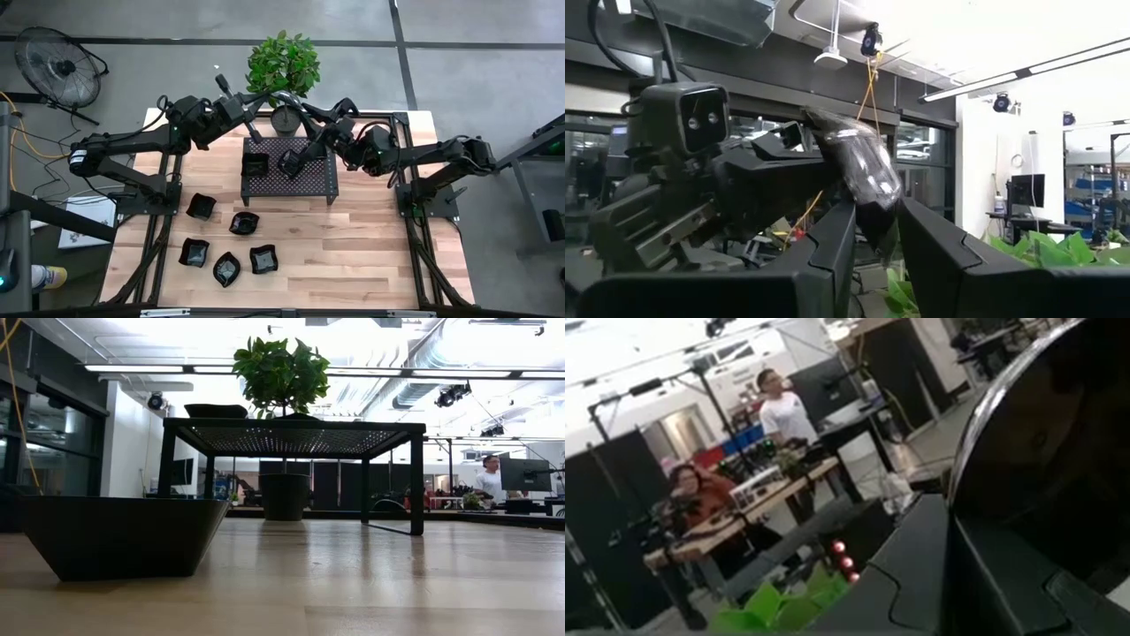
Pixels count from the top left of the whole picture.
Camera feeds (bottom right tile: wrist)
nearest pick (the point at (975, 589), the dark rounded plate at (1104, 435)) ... the point at (975, 589)
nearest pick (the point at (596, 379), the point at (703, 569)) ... the point at (703, 569)
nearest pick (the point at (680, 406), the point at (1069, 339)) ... the point at (1069, 339)
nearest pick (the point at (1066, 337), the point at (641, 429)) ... the point at (1066, 337)
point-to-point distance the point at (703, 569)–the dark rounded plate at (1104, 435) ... 3.54 meters
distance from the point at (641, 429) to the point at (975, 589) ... 4.81 meters
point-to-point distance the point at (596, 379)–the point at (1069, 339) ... 5.33 meters
